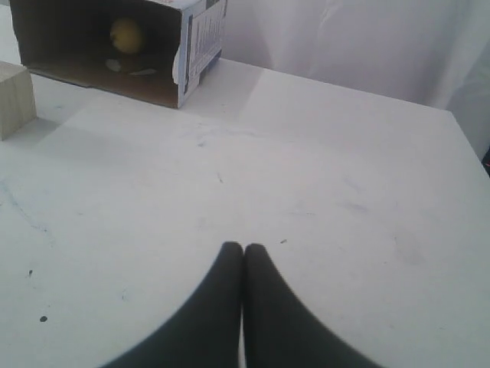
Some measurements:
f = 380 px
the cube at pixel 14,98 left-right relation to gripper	Left.
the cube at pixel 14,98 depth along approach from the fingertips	321 mm.
